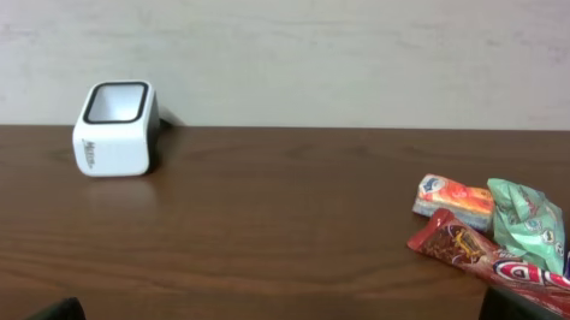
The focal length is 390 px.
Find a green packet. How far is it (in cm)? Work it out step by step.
Location: (528, 227)
Edges: (494, 230), (561, 222)
Size in pixels = √((561 - 494)² + (230 - 222)²) = 67 px
Physical size ≈ 6.1 cm
Distance from the camera = focal length · physical size / size in pixels = 390 · 6.1 / 67 = 35.5 cm
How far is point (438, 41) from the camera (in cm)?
55.0
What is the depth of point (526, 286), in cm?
29.7
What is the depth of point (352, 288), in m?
0.33
